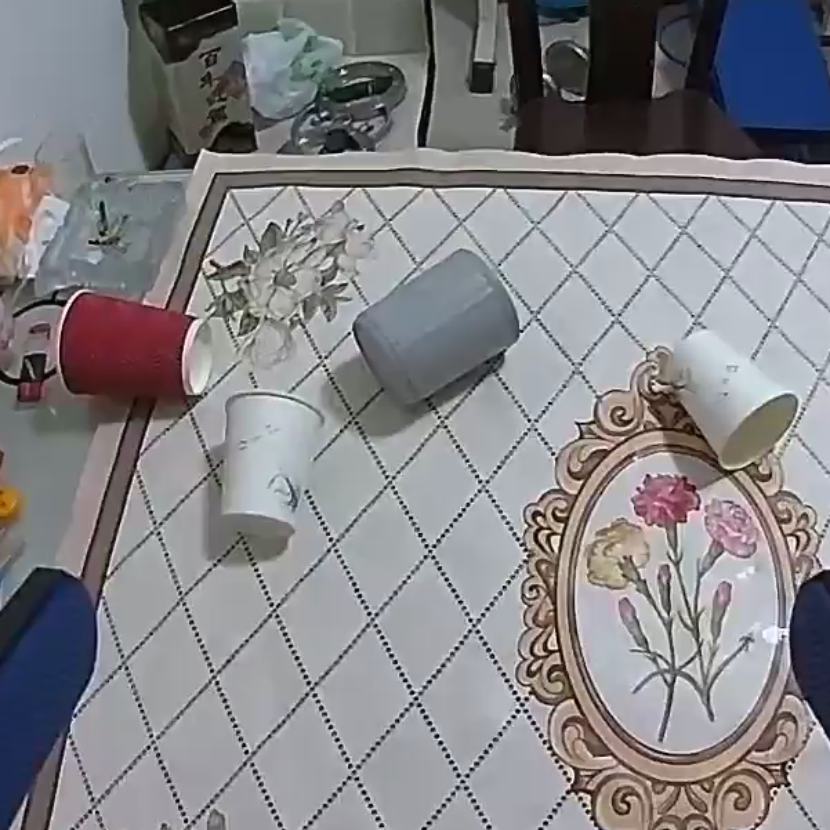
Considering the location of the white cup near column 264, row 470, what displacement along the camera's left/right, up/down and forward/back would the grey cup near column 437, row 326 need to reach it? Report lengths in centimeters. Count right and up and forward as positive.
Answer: (-11.7, -9.7, -5.0)
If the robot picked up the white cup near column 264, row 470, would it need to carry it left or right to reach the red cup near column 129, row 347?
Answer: left
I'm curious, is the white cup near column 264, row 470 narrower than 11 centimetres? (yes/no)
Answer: Yes
